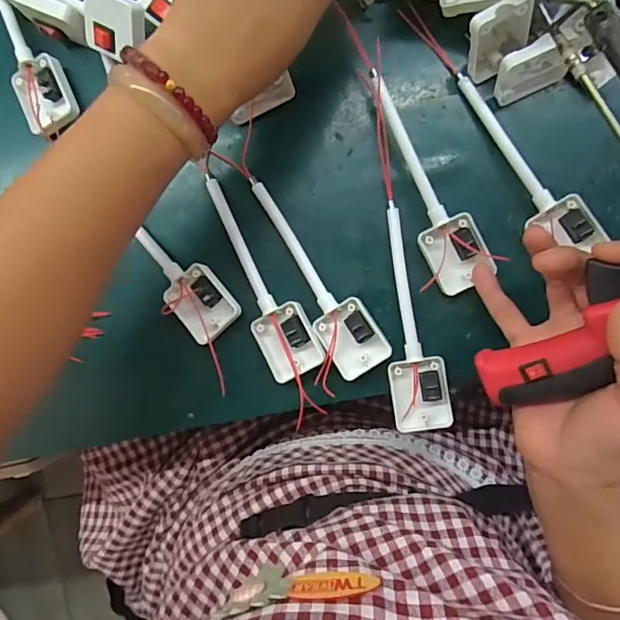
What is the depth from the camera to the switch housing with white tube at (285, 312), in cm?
34.2
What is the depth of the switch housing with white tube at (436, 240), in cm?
33.5
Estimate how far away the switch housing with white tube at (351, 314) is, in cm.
34.0
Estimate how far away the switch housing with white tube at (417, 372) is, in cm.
33.8
